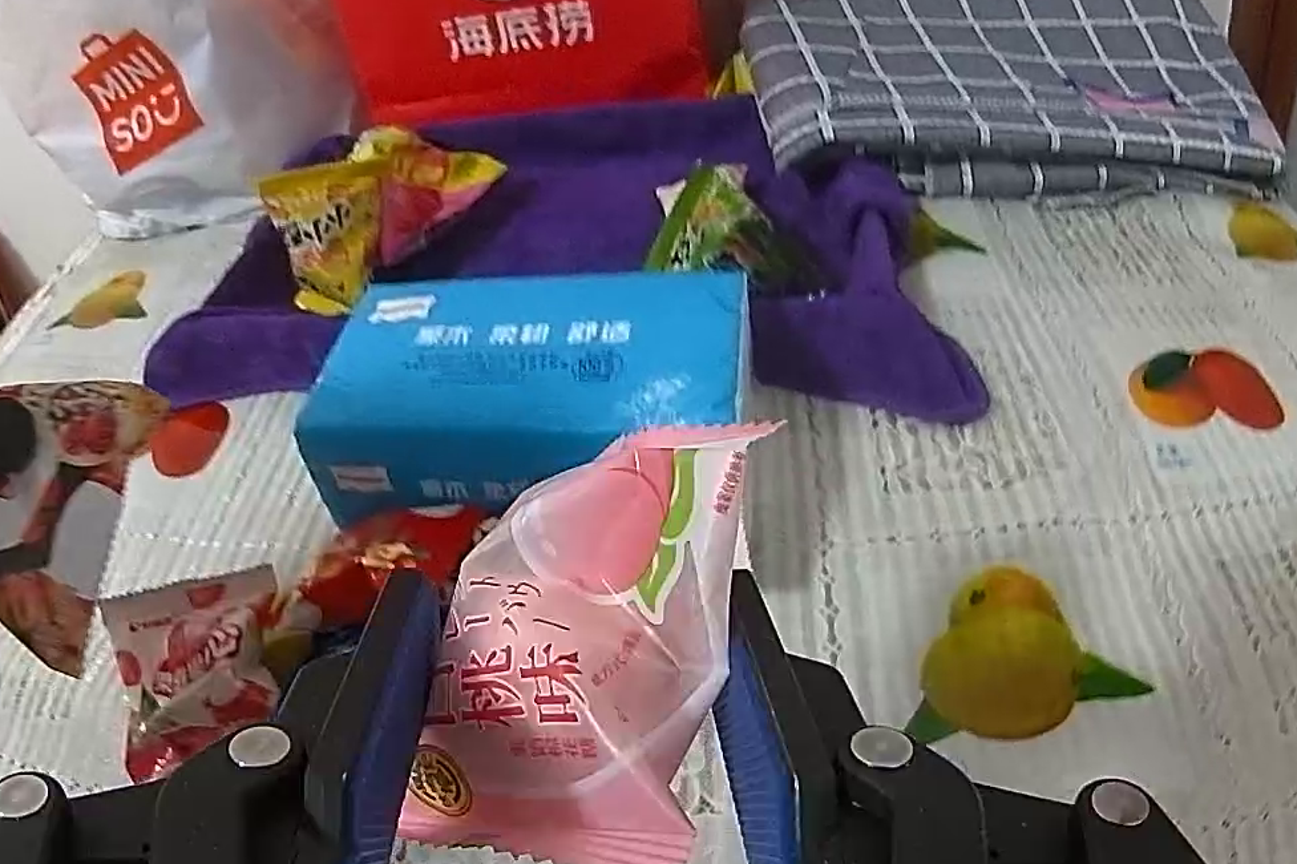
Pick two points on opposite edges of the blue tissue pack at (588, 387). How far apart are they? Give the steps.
Real size ≈ 15.5 cm
Edge pixels: (302, 409), (745, 375)
Size in pixels = √((745 - 302)² + (409 - 375)²) = 444 px
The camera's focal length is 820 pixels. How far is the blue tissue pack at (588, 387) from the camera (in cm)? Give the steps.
Distance from the camera = focal length × real size / size in pixels = 820 × 15.5 / 444 = 28.6 cm
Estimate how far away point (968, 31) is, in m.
0.448
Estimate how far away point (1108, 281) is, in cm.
34.3
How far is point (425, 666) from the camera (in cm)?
10.4
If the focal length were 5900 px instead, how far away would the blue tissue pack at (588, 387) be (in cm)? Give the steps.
Distance from the camera = focal length × real size / size in pixels = 5900 × 15.5 / 444 = 206.0 cm
